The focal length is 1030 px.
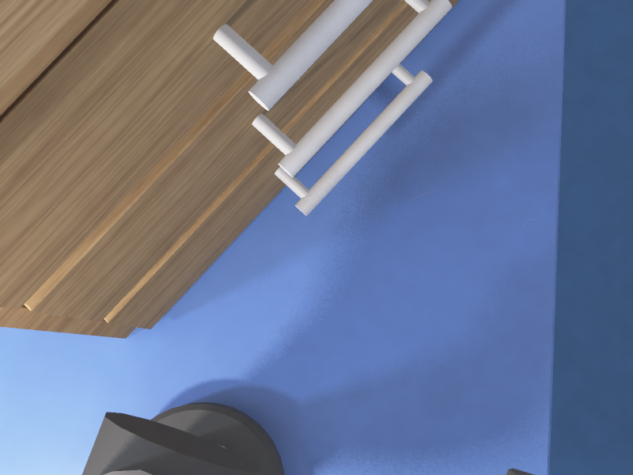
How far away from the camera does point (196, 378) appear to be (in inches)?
29.92

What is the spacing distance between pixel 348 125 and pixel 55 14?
1.532 ft

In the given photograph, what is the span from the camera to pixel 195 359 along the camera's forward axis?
76.2 cm

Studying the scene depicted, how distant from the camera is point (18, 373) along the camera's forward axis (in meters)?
0.766

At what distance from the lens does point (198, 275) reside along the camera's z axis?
0.745 meters

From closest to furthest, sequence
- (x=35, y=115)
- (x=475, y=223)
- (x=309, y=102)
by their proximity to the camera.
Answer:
1. (x=35, y=115)
2. (x=309, y=102)
3. (x=475, y=223)

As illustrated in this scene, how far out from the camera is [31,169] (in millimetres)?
353

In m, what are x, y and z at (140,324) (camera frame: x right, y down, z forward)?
(-0.121, 0.060, 0.707)

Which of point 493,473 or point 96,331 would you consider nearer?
point 96,331

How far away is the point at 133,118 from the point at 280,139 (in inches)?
6.12

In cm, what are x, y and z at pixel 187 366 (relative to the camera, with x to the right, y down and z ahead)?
(-9.5, 9.5, 76.1)

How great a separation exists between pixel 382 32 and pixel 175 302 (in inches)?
9.93

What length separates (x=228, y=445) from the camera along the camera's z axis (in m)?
0.719

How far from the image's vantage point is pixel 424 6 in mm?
549

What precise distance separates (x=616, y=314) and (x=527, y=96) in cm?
91.3

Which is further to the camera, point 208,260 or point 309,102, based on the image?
point 208,260

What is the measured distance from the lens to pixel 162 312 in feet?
2.422

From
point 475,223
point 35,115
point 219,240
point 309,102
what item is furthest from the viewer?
point 475,223

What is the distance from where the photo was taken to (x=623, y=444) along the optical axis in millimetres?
1581

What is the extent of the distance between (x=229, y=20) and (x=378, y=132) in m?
0.298

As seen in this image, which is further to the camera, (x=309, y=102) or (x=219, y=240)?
(x=219, y=240)

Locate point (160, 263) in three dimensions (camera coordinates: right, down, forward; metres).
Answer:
(-0.095, 0.016, 0.625)

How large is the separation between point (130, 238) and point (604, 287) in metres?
1.218
